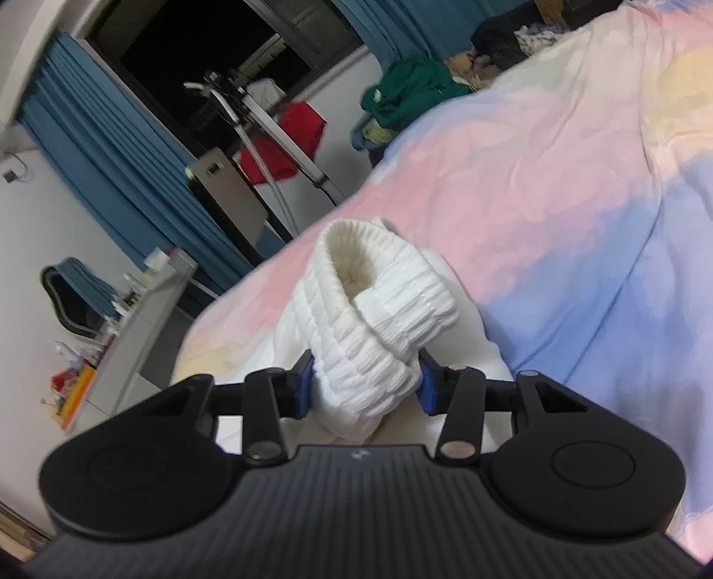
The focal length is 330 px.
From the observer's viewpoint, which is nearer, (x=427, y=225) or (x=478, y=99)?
(x=427, y=225)

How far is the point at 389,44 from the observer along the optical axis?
4.375ft

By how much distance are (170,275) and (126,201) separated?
668 millimetres

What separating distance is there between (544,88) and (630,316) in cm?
43.6

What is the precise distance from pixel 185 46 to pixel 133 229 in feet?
4.004

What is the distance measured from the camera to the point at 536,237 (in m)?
0.270

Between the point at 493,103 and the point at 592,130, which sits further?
the point at 493,103

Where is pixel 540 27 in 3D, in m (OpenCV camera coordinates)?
(0.897, -1.263, 1.119)

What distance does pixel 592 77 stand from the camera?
13.84 inches

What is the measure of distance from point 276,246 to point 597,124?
1863mm

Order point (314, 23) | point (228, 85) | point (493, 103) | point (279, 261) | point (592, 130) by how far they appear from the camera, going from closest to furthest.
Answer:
1. point (592, 130)
2. point (493, 103)
3. point (279, 261)
4. point (228, 85)
5. point (314, 23)

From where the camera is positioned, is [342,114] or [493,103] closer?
[493,103]

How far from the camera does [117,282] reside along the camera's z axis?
166.8 centimetres

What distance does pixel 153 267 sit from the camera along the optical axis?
1.684 m

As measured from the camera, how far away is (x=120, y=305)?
1490 millimetres

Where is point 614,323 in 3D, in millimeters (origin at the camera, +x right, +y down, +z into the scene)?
(169, 30, 174)

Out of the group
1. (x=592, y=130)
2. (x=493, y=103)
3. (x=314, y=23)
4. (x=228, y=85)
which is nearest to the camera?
(x=592, y=130)

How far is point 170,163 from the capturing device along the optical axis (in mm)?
1591

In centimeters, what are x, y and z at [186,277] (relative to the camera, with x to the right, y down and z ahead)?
(-101.5, -0.9, 173.0)

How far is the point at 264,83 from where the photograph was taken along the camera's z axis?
196.8cm

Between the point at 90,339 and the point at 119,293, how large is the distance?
0.412m

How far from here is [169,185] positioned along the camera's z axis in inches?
65.32

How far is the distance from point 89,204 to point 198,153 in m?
0.871
